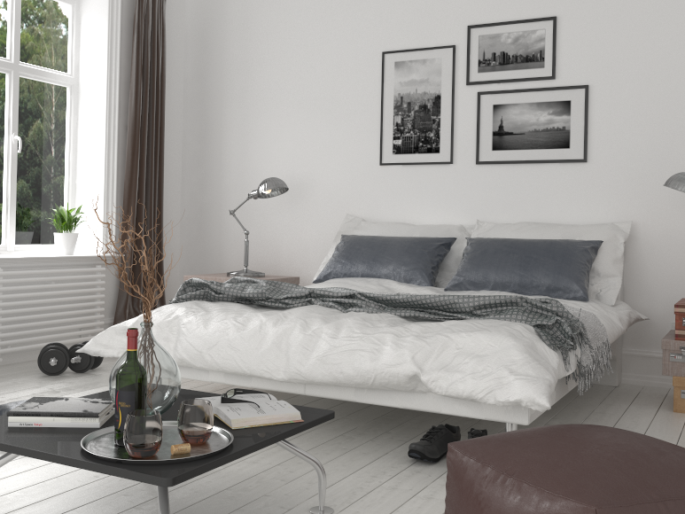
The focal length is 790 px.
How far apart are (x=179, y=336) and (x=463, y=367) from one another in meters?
1.33

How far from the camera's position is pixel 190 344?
3.45 meters

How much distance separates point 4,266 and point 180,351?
80.0 inches

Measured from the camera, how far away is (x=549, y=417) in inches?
153

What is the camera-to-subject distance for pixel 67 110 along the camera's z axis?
19.0ft

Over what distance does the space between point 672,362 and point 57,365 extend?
3.41 m

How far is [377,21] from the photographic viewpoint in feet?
18.3

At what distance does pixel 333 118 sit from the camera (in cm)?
576

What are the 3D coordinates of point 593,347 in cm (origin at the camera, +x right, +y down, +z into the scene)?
(106, 38, 336)

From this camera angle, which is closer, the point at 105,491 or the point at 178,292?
the point at 105,491

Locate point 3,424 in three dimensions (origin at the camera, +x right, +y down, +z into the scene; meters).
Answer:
(-0.97, 0.48, 2.26)

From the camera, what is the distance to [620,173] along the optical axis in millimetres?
4843

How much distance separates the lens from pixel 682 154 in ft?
15.4

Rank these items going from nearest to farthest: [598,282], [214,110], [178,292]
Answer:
1. [178,292]
2. [598,282]
3. [214,110]

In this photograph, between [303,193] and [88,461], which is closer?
[88,461]

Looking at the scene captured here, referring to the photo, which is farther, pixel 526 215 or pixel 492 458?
pixel 526 215

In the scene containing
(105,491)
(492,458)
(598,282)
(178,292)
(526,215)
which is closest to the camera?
(492,458)

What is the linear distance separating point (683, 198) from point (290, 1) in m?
3.16

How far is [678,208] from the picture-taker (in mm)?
4699

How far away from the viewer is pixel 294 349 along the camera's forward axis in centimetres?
322

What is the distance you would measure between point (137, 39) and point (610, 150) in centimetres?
345

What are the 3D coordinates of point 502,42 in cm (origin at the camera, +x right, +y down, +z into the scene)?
(106, -142, 516)

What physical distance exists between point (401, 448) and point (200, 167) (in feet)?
12.1
